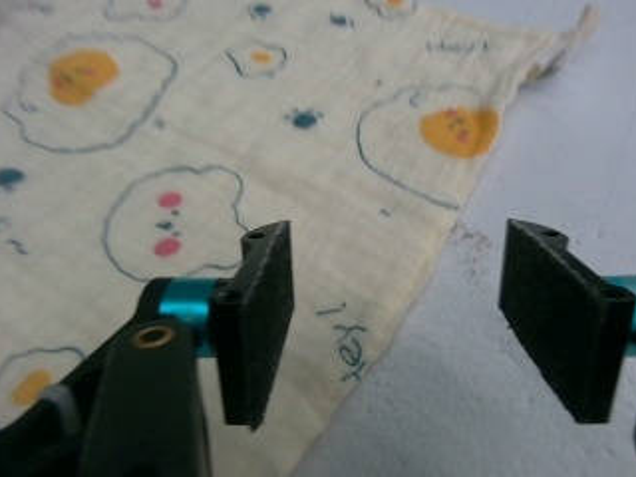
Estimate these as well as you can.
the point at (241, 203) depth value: 0.164 m.
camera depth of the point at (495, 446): 0.111 m.
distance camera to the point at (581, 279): 0.069 m.
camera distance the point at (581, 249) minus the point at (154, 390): 0.092 m.
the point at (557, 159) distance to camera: 0.175 m.
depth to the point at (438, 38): 0.230 m.
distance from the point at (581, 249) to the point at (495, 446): 0.079 m.
